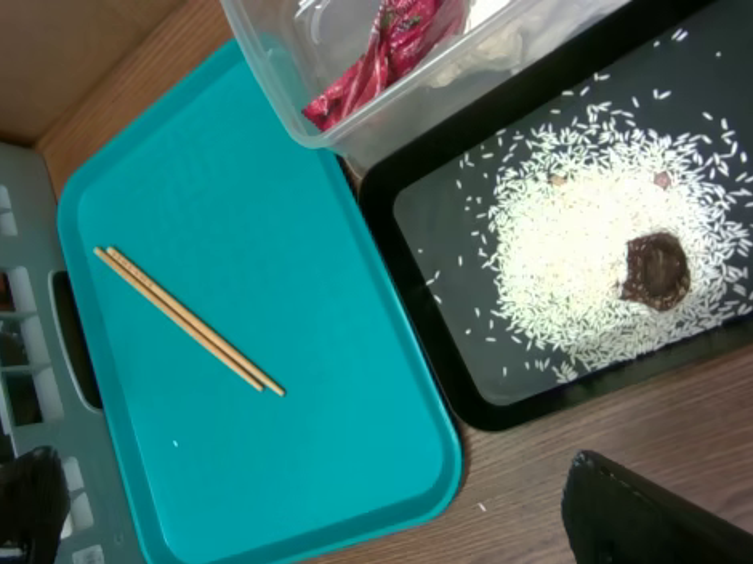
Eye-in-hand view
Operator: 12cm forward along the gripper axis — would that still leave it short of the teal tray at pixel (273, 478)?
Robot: yep
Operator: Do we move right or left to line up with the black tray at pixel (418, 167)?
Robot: right
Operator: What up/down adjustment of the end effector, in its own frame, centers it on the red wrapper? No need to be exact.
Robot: 7cm up
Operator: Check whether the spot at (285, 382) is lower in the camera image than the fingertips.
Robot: nope
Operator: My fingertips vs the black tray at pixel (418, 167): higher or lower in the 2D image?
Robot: lower
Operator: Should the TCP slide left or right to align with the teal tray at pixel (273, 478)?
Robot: left
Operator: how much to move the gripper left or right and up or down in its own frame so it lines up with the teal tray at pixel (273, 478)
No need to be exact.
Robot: 3cm left, 24cm down
